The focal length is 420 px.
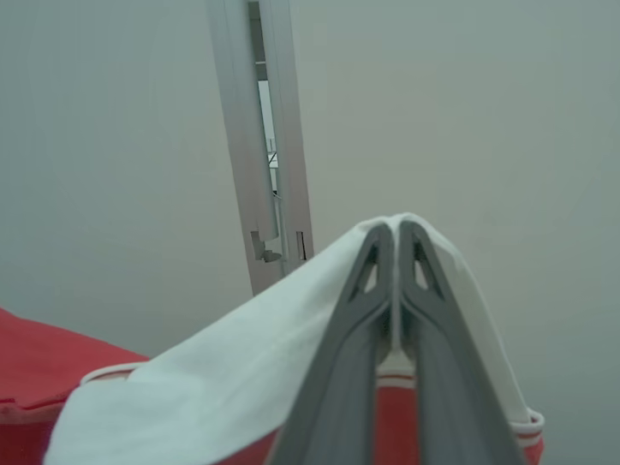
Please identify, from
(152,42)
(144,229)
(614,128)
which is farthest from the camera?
(144,229)

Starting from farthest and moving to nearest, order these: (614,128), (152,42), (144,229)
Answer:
(144,229)
(152,42)
(614,128)

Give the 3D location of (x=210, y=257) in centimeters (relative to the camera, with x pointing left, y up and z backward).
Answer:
(11.6, -2.8, -53.1)

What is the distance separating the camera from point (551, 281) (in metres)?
0.434

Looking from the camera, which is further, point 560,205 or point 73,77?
point 73,77

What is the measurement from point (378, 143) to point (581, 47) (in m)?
0.220

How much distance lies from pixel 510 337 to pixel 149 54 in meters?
0.509

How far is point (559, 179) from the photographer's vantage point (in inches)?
15.75

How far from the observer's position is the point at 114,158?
0.519m

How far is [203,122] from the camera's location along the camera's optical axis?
47.9cm

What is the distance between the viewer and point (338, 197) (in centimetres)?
46.7

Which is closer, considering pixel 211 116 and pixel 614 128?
pixel 614 128

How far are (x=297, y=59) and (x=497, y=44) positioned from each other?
7.93 inches

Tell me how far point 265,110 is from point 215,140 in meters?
0.067

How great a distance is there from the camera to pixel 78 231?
564 mm

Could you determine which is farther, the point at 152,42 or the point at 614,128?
the point at 152,42

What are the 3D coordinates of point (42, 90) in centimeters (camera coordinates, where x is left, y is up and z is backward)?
(30.2, 16.2, -51.5)

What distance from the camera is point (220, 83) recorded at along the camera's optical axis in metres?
0.460

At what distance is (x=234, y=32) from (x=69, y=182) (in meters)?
0.272

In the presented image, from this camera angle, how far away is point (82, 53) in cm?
48.8

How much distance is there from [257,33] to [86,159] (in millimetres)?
253

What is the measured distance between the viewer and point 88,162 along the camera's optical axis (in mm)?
529

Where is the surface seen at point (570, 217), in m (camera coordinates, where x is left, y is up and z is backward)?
(-0.273, 0.015, -0.408)
